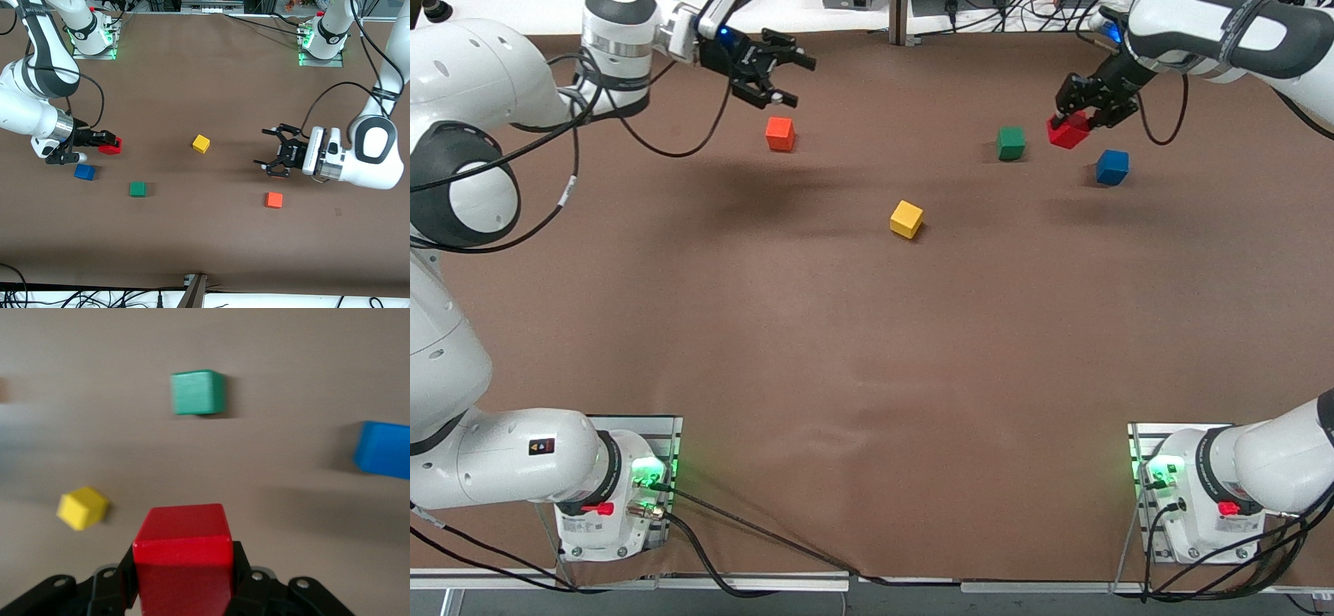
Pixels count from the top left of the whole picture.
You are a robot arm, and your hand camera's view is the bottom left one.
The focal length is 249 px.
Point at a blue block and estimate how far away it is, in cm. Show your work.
Location: (385, 449)
Opposite edges: (380, 474), (387, 423)
Span in pixels = √((387 - 380)² + (474 - 423)²) = 51 px
True span ≈ 4.9 cm
Depth = focal length × true span / span in pixels = 249 × 4.9 / 51 = 23.9 cm
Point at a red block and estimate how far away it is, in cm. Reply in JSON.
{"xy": [183, 555], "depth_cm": 12.5}
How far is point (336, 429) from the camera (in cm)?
29.1
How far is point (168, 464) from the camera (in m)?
0.38
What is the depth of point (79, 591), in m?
0.11
